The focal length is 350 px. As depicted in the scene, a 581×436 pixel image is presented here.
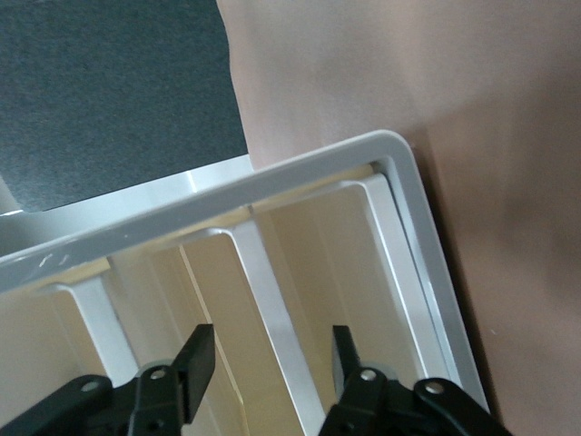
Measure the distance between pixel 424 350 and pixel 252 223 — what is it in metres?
0.109

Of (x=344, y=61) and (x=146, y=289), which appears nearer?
(x=146, y=289)

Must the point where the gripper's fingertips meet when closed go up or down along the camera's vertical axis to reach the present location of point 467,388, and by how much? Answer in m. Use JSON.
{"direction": "down", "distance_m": 0.022}

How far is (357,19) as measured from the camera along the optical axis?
19.2 cm

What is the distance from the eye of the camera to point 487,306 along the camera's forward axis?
165 mm

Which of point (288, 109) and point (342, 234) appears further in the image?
point (288, 109)

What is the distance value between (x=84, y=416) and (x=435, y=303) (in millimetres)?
149

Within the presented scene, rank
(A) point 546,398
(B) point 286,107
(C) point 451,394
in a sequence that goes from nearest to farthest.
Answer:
1. (C) point 451,394
2. (A) point 546,398
3. (B) point 286,107

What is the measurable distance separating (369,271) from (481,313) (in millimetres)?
58

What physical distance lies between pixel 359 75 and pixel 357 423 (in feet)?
0.603

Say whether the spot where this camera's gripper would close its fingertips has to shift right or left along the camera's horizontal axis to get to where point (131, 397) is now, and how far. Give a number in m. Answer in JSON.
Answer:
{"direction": "left", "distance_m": 0.041}

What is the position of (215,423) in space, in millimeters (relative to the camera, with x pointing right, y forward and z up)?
(-60, 267, -155)

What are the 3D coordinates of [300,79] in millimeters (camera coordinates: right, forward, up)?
(6, 294, 119)

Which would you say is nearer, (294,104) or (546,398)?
(546,398)

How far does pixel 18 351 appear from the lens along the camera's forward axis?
0.181 metres

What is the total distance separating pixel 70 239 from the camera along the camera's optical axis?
13.3 cm

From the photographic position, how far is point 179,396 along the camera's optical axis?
102mm

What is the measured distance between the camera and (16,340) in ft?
0.595

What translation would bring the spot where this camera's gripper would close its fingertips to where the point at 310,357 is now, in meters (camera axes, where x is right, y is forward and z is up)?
(0.019, 0.015, -0.007)

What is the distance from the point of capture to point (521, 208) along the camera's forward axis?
0.130m

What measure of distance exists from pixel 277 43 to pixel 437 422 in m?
0.316

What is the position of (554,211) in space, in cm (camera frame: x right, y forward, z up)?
(8.9, 11.9, 0.4)

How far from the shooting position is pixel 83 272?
0.460ft

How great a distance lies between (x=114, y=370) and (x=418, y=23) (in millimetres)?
194

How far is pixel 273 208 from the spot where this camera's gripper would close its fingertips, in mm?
71

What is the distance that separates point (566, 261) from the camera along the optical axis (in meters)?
0.120

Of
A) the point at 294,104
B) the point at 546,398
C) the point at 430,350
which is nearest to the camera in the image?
the point at 546,398
